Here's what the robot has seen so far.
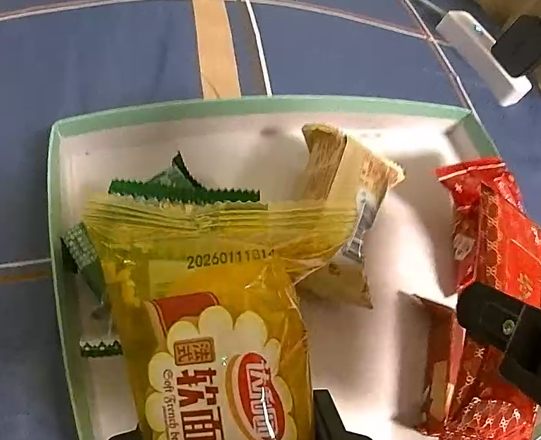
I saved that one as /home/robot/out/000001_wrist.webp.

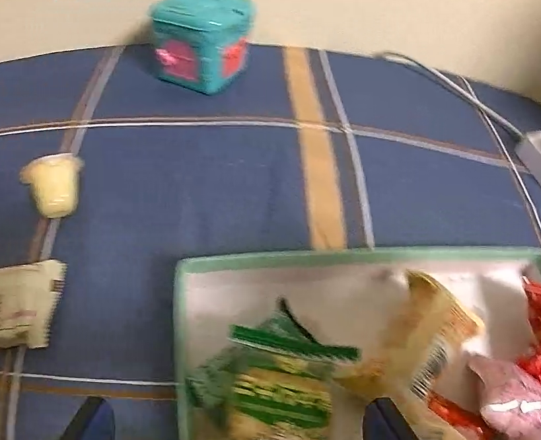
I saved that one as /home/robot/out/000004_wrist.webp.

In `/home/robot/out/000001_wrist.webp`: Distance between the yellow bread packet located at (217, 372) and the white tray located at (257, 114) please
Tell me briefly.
I get 18.4 cm.
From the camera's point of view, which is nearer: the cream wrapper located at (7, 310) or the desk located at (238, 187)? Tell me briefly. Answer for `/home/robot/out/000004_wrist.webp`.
The cream wrapper.
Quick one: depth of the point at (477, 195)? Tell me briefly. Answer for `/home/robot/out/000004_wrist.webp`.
Around 35.1 cm.
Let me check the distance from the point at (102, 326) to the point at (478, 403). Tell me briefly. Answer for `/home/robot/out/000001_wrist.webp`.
Just about 16.5 cm.
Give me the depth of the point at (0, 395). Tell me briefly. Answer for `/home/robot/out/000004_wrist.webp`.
The point at (0, 395) sits about 19.1 cm away.
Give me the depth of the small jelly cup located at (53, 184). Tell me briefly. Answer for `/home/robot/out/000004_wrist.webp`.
Somewhere near 26.2 cm.
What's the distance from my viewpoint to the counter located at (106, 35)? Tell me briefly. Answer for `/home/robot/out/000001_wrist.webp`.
Around 26.6 cm.
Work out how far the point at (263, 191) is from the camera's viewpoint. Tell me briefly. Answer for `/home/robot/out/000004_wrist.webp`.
I'd estimate 31.0 cm.
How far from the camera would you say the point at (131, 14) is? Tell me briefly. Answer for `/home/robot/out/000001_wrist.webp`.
Depth: 28.3 cm.
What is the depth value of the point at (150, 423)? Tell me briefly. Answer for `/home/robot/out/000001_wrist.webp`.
It's roughly 7.9 cm from the lens.
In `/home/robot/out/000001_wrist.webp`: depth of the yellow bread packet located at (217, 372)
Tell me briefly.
It's about 8.2 cm away.
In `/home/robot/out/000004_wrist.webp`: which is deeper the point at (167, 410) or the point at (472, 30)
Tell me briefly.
The point at (472, 30) is the farther one.
